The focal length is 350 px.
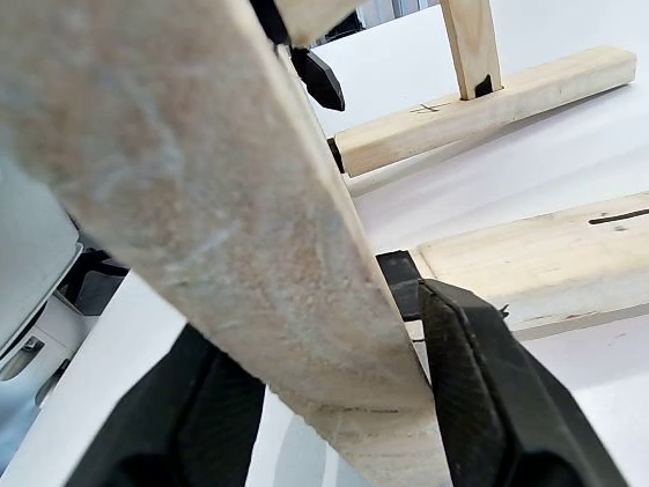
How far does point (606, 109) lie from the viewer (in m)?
0.236

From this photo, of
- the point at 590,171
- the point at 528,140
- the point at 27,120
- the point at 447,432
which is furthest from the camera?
the point at 528,140

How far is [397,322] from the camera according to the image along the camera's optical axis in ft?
0.215

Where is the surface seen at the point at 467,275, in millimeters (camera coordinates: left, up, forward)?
(-53, -12, 128)

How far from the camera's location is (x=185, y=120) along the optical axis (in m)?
0.048

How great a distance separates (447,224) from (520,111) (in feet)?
0.370

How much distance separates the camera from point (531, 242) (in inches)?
5.12

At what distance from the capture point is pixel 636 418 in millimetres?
96

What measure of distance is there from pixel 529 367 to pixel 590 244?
8.8 centimetres

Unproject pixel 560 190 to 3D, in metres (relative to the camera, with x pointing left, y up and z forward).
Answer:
(-0.130, 0.029, 0.193)

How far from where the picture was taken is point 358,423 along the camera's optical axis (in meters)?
0.079

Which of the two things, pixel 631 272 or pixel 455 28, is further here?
pixel 455 28

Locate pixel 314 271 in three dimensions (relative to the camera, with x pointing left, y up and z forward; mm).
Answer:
(2, -5, 57)

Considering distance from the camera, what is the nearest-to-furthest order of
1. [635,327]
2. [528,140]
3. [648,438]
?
[648,438], [635,327], [528,140]

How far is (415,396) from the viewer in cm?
7.7

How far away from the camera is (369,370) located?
0.069 m

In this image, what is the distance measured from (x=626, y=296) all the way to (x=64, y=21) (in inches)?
6.05

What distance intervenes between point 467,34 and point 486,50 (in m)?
0.018

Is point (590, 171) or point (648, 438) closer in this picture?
point (648, 438)

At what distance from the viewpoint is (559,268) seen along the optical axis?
0.115 m

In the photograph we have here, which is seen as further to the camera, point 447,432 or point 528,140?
point 528,140

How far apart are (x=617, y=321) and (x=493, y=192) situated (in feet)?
0.363
